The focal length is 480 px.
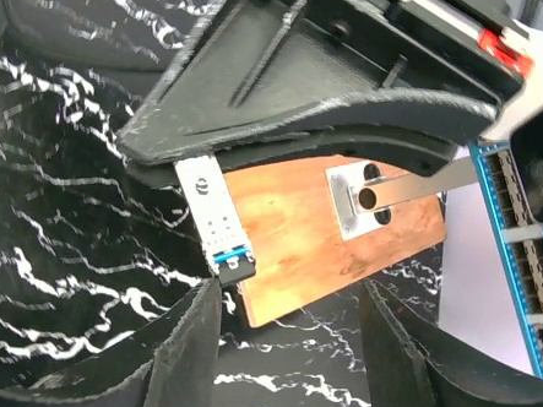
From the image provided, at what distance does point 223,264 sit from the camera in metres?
0.146

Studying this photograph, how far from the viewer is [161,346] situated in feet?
0.308

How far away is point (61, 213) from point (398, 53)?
0.357 metres

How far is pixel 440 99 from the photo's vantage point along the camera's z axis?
15.3 cm

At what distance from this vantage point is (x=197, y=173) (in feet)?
0.514

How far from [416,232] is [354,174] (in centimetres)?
16.6

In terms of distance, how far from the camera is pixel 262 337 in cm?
54.5

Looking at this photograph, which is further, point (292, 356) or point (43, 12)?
point (292, 356)

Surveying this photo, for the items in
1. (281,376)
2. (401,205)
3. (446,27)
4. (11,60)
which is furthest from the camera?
(401,205)

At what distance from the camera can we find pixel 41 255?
0.414 meters

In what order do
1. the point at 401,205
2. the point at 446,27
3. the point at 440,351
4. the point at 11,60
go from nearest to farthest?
the point at 440,351
the point at 446,27
the point at 11,60
the point at 401,205

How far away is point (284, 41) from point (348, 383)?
0.549m

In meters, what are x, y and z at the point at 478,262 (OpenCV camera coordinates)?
(0.343, 0.098, 0.772)

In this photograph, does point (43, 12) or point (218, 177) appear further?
point (43, 12)

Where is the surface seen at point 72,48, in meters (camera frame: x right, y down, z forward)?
(-0.186, -0.145, 0.467)

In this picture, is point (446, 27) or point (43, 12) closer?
point (446, 27)

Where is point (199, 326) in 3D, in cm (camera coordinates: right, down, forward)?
(-1.7, 2.9, 11.4)

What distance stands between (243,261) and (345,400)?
53.0 cm

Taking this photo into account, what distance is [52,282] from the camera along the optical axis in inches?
16.35

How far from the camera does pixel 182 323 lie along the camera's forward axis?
0.107 metres

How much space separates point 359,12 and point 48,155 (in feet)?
1.171

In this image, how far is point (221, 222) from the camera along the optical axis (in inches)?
5.94

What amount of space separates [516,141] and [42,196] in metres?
0.378
